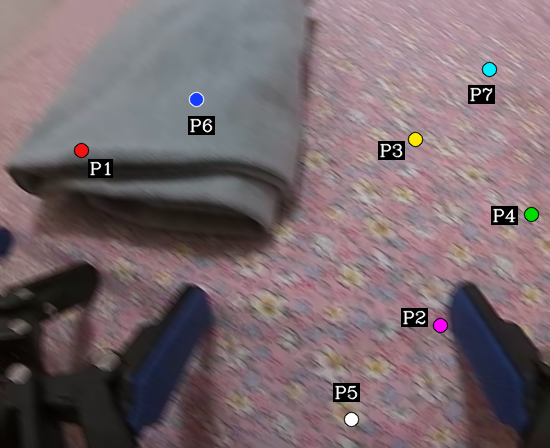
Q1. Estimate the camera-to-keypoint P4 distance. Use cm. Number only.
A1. 10.9

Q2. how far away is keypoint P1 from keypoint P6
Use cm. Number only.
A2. 5.1

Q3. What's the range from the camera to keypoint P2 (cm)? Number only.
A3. 9.9

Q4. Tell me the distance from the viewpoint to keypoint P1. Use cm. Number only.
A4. 12.0

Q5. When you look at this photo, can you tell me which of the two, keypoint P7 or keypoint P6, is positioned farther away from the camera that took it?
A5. keypoint P7

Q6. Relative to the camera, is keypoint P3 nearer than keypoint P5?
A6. No.

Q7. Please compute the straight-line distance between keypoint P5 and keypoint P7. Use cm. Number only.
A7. 19.2

